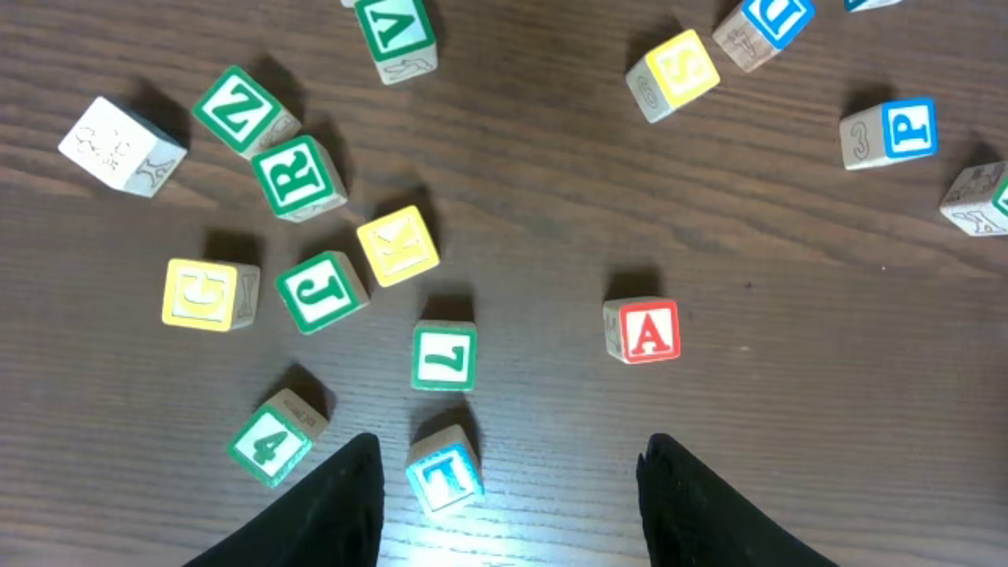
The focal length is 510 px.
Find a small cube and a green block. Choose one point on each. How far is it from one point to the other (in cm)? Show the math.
Small cube: at (443, 466), depth ≈ 24.2 cm
Green block: at (446, 339), depth ≈ 24.1 cm
Difference across the image ≈ 6.1 cm
Depth difference = 24.2 - 24.1 = 0.1 cm
Distance = √(difference across the image² + depth difference²) = √(6.1² + 0.1²) = 6.1 cm
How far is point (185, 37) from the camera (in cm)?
25.2
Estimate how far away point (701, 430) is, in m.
0.29
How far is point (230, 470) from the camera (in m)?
0.26
